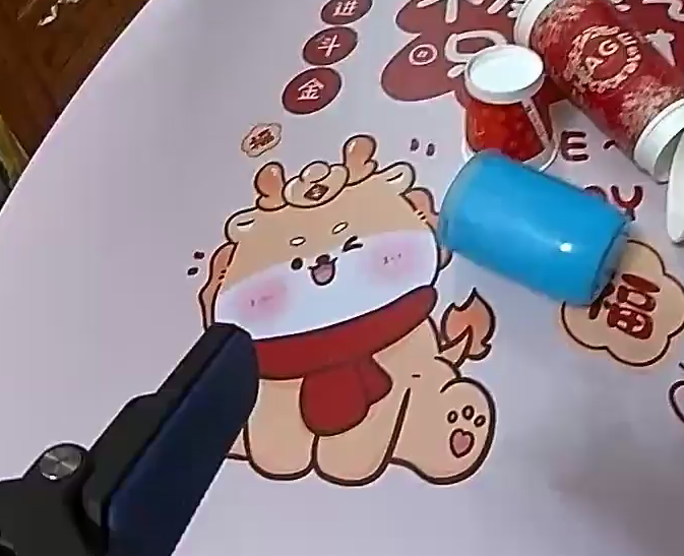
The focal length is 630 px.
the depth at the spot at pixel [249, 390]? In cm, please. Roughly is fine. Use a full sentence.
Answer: The z-distance from the camera to the spot at pixel [249, 390] is 12 cm.
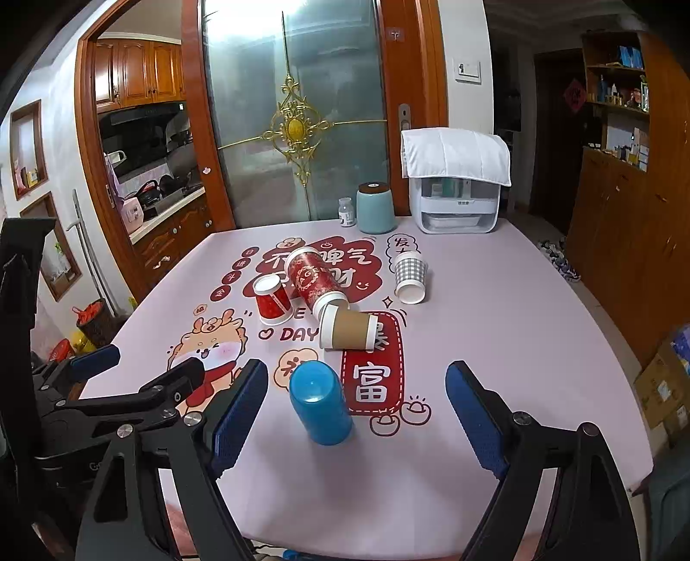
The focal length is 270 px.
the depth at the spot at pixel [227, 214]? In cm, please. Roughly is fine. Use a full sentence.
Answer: The z-distance from the camera to the spot at pixel [227, 214] is 91 cm.
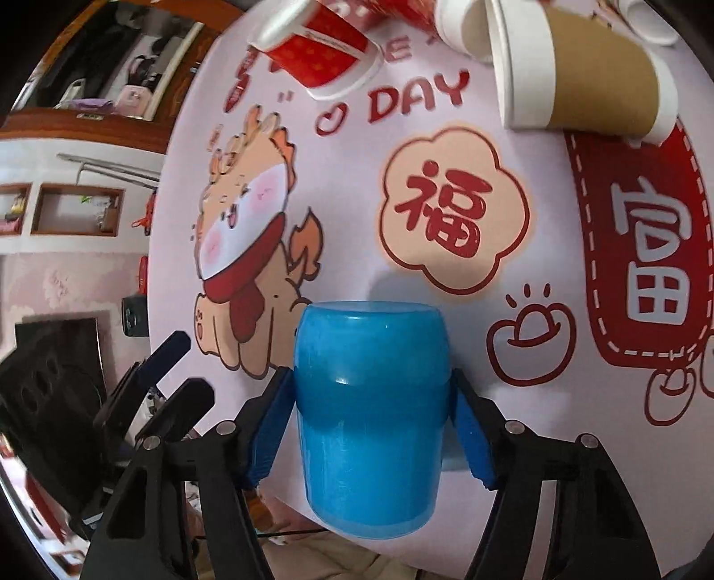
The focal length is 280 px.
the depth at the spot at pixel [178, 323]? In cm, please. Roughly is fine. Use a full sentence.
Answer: The z-distance from the camera to the spot at pixel [178, 323] is 32 cm.
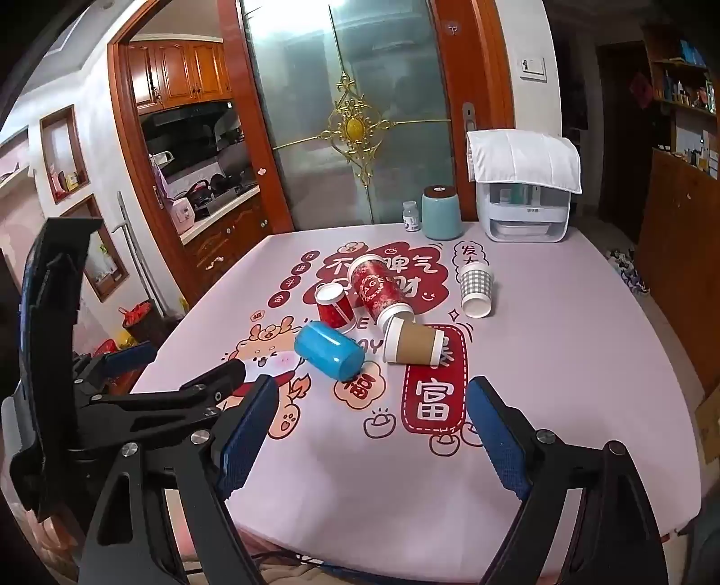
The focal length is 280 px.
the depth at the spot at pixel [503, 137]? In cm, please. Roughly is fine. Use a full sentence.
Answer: The z-distance from the camera to the spot at pixel [503, 137] is 52 cm.
